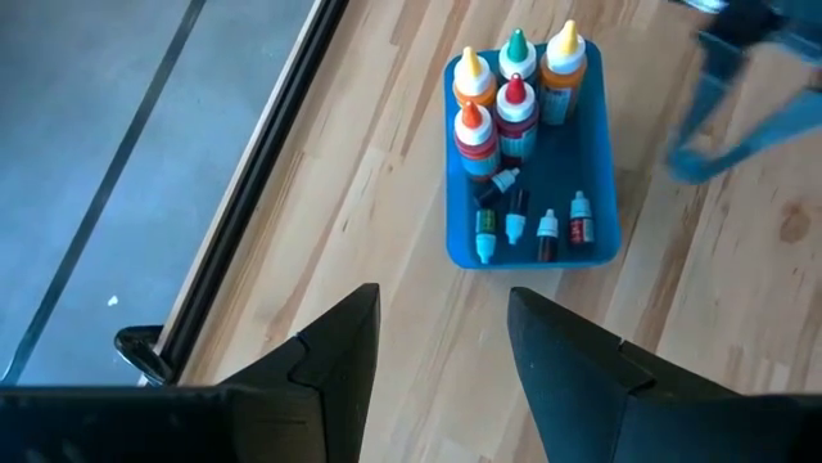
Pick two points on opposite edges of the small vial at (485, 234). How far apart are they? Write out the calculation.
Physical size ≈ 4.8 cm
Edge pixels: (485, 208), (485, 263)
Apparent size = 263 − 208 = 55 px
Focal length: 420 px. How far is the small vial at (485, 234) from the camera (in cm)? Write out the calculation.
Distance = focal length × physical size ÷ apparent size = 420 × 4.8 ÷ 55 = 36.7 cm
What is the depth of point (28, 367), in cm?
154.4
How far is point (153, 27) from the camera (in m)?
1.761
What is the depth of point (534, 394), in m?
0.090
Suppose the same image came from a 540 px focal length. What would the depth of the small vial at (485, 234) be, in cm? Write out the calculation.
Distance = focal length × physical size ÷ apparent size = 540 × 4.8 ÷ 55 = 47.1 cm
